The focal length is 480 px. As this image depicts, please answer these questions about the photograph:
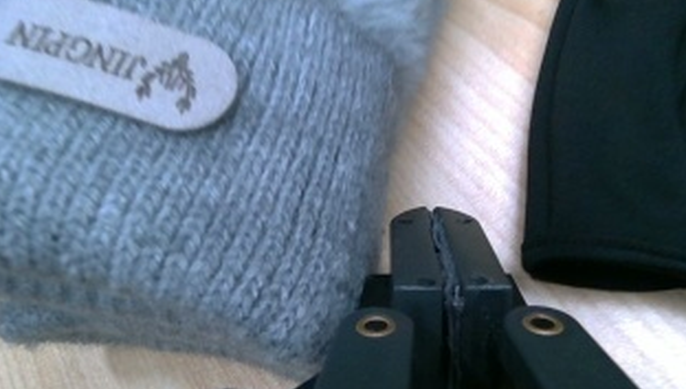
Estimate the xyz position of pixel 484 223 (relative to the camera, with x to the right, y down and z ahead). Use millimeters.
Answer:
(40, 8, 129)

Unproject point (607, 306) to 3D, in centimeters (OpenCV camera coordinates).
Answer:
(6.8, 2.9, 11.5)

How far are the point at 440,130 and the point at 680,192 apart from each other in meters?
0.066

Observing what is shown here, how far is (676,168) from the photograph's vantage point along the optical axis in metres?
0.112

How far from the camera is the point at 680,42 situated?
4.95 inches

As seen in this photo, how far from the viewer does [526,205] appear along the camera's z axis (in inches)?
4.79

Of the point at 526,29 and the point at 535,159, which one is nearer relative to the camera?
the point at 535,159

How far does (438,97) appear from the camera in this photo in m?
0.150

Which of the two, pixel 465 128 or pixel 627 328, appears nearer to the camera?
pixel 627 328

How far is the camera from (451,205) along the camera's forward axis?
0.438 ft

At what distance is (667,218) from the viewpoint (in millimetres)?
107

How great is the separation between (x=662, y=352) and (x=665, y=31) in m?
0.088

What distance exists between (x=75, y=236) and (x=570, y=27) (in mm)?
141

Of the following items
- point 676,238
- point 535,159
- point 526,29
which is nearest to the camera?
point 676,238

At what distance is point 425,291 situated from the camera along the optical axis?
0.073 metres

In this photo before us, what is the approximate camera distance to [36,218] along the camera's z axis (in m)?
0.082

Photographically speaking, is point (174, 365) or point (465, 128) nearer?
point (174, 365)

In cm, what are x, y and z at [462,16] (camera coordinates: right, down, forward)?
(4.2, -6.1, 16.4)

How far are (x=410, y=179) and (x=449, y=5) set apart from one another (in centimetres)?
7.0

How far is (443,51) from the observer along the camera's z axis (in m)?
0.158

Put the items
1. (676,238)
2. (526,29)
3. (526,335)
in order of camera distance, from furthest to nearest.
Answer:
(526,29)
(676,238)
(526,335)

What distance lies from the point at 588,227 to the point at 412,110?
6.4 centimetres

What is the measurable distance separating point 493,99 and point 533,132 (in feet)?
0.070
